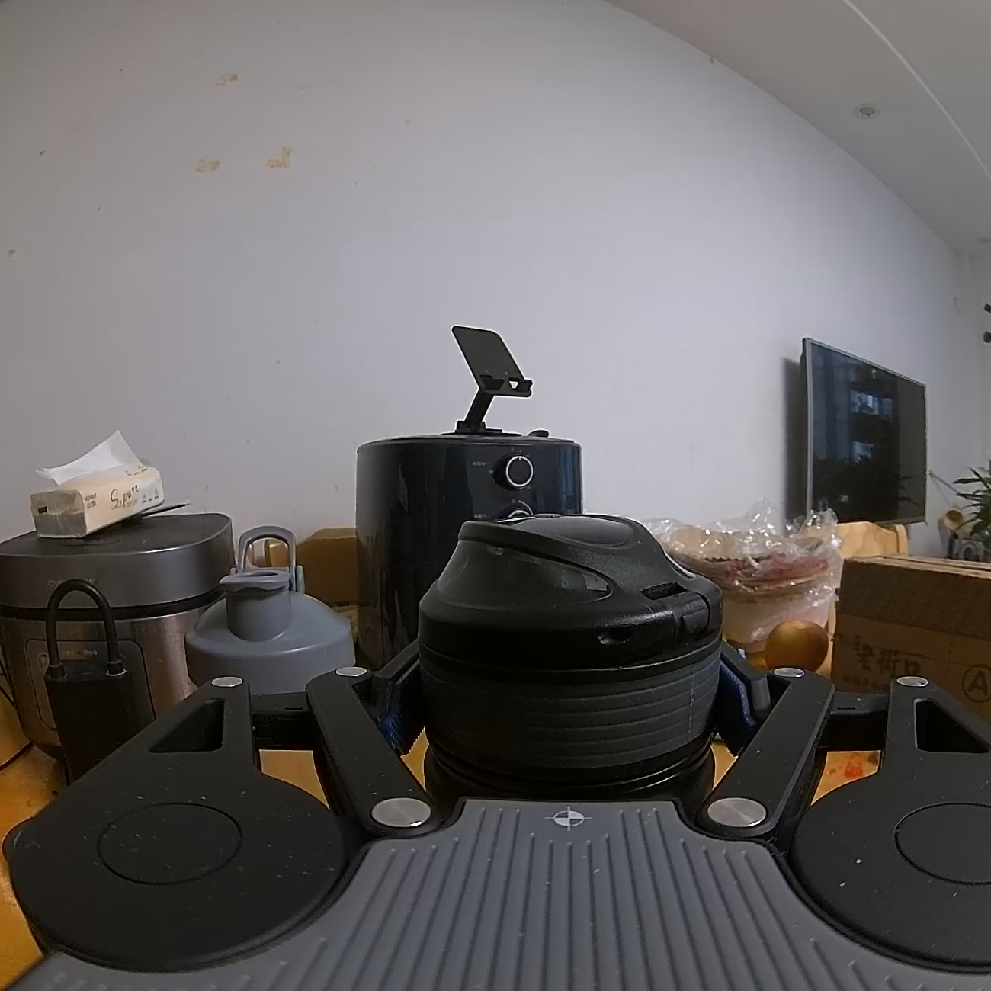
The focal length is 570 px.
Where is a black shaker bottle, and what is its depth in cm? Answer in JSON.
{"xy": [569, 649], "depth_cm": 9.3}
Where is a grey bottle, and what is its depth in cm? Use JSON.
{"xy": [271, 626], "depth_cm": 23.6}
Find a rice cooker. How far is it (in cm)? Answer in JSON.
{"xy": [152, 572], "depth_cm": 34.5}
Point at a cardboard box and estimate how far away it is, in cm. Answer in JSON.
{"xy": [946, 633], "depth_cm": 45.3}
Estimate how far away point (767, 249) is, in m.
1.490
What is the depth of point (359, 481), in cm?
64.5
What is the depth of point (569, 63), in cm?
108.1
